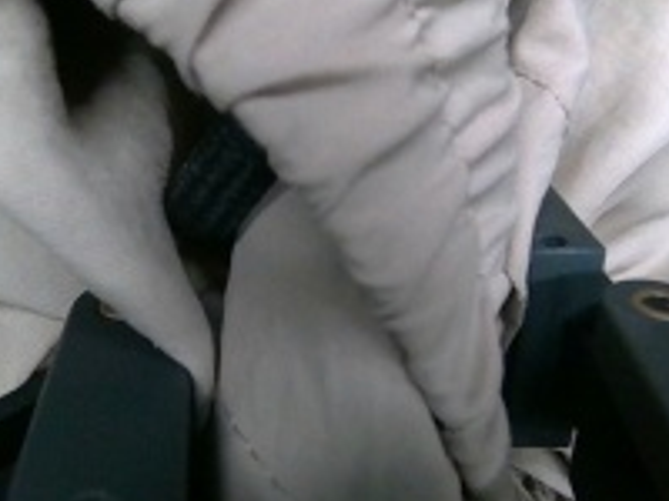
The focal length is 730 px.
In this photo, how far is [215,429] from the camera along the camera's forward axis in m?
0.070

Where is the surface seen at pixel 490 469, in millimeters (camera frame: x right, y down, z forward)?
(14, 20, 70)

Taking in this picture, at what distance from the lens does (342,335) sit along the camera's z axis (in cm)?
6.6

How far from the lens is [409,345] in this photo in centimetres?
6.3

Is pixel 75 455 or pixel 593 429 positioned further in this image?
pixel 593 429

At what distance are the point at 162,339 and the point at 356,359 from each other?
20 millimetres

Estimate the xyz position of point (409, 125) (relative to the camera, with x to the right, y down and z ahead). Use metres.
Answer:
(0.006, -0.010, 0.057)

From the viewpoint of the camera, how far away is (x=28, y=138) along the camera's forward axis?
0.064 meters

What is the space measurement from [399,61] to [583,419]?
0.157 feet

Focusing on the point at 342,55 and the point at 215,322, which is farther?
the point at 215,322

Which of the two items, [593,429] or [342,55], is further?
[593,429]

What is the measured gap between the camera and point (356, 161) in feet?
0.184

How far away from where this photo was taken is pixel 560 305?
0.080 meters

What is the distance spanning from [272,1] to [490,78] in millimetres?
23

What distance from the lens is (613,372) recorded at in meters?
0.071

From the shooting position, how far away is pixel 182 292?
7.2cm

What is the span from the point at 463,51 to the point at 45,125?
38 mm

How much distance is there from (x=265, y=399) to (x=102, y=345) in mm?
17

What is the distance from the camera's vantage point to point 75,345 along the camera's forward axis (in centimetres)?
7.1

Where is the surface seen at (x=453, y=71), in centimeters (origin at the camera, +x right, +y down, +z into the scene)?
(1.0, -1.5, 6.1)
